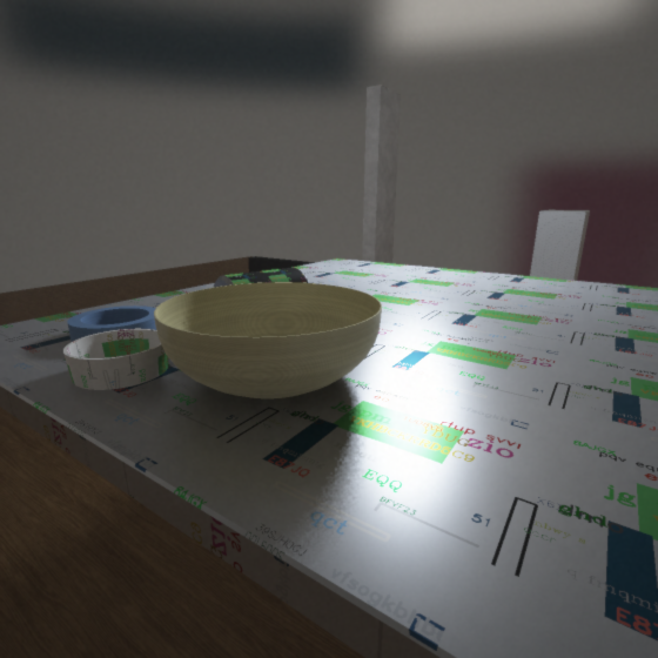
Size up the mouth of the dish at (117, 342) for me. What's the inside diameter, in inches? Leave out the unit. 3.3
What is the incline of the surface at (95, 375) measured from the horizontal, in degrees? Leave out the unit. 85
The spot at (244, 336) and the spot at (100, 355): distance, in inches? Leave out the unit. 5.8
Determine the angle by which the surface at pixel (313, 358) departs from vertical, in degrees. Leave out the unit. 10
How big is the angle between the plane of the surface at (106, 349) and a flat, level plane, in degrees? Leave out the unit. 85
